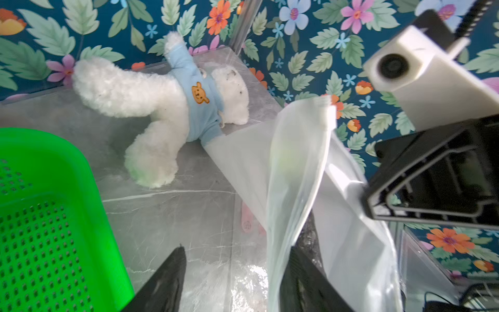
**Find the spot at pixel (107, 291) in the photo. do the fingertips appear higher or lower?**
In the photo, the fingertips appear higher than the spot at pixel (107, 291).

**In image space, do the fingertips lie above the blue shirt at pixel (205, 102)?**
No.

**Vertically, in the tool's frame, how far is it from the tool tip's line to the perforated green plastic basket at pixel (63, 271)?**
Approximately 12.8 cm down.

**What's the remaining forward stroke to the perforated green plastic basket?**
Something like 7.0 cm.

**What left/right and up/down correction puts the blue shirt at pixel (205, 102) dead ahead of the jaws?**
You'd go 6.6 cm left and 2.7 cm up.

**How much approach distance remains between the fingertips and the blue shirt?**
26.7 cm ahead.

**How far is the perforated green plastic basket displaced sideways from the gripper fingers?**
22.0 cm left, approximately.

